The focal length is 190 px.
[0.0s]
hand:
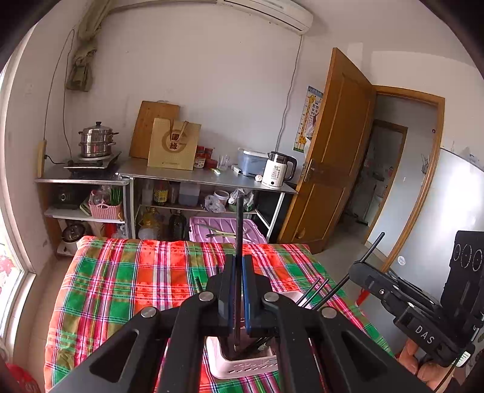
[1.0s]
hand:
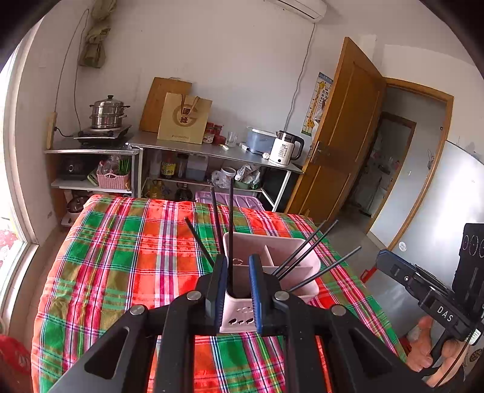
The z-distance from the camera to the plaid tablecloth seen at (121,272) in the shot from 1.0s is 286 millimetres.
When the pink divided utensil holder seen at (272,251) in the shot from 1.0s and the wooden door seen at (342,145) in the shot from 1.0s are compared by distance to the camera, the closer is the pink divided utensil holder.
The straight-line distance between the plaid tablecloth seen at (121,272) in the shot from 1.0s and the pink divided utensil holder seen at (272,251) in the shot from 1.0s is 283 millimetres.
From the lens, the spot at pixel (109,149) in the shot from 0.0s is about 950 millimetres away.
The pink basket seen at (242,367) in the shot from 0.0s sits 207 millimetres from the camera.
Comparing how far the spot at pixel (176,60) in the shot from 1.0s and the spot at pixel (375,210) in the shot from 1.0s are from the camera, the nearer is the spot at pixel (176,60) in the shot from 1.0s.
